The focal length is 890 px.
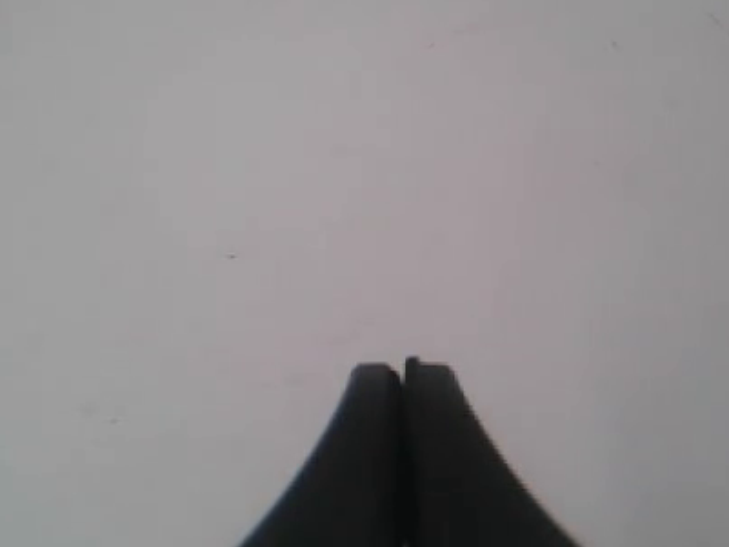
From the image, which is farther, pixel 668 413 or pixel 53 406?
pixel 53 406

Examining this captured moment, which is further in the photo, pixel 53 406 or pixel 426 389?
pixel 53 406

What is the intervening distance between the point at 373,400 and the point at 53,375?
0.810ft

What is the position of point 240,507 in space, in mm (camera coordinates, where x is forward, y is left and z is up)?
(283, 37, -71)

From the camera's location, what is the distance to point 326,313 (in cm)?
32.8

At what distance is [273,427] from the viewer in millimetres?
299

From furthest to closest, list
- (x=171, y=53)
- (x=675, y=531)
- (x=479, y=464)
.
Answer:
1. (x=171, y=53)
2. (x=675, y=531)
3. (x=479, y=464)

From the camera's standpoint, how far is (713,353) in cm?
29.8

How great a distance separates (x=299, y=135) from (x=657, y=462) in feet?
0.67

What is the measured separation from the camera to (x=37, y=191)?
0.39 metres

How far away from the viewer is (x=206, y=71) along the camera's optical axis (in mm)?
435

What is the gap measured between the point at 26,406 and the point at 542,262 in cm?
18.8

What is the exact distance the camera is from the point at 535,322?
0.31 metres

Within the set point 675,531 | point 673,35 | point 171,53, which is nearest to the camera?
point 675,531

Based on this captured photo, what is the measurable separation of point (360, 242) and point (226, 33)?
0.17m

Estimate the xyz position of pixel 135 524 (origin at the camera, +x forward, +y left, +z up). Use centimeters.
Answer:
(28.4, 6.9, -7.5)

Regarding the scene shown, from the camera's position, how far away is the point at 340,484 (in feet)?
0.29

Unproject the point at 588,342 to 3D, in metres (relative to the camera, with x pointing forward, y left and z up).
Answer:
(0.306, -0.076, -0.023)

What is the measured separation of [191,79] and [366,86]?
8.7 cm

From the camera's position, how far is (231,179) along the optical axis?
0.38 meters

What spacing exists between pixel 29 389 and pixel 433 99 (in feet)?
0.68

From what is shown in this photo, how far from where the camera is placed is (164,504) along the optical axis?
0.940ft

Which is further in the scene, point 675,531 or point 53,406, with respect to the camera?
point 53,406
